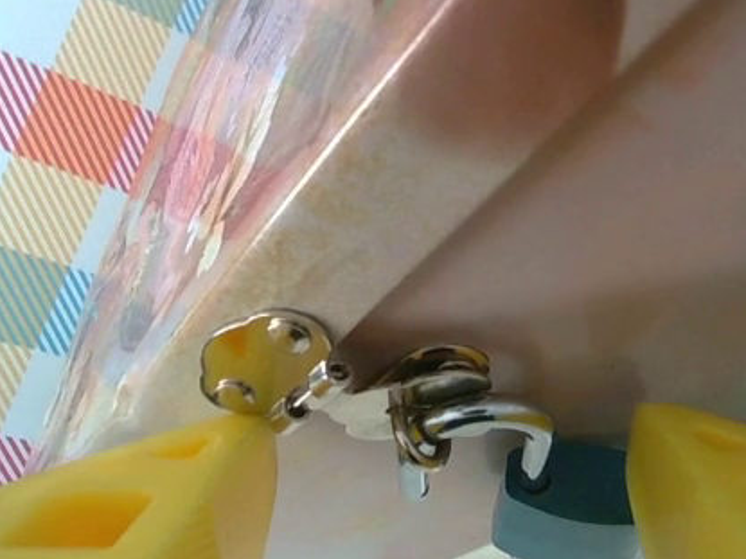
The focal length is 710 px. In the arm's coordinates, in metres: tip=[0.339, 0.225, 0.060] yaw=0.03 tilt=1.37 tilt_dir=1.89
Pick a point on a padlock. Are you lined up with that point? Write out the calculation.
Padlock: pixel (565, 522)
Spot straight below the gripper: (446, 441)
Error right in the picture ≈ 0.001 m
Error up in the picture ≈ -0.007 m
Picture right, in the arm's axes = (cos(yaw), sin(yaw)) = (cos(0.03), sin(0.03)) = (1.000, 0.030)
Picture up, in the arm's axes = (-sin(yaw), cos(yaw)) = (-0.030, 1.000)
Move = error right × picture right + error up × picture up = 0.001 × (1.000, 0.030) + (-0.007) × (-0.030, 1.000) = (0.001, -0.007) m
Goal = tip + move = (0.339, 0.225) + (0.001, -0.007) = (0.340, 0.218) m
Length of the move = √(0.001² + (-0.007)²) = 0.007 m
Lined up (within 0.02 m)? 0.007 < 0.02, so yes
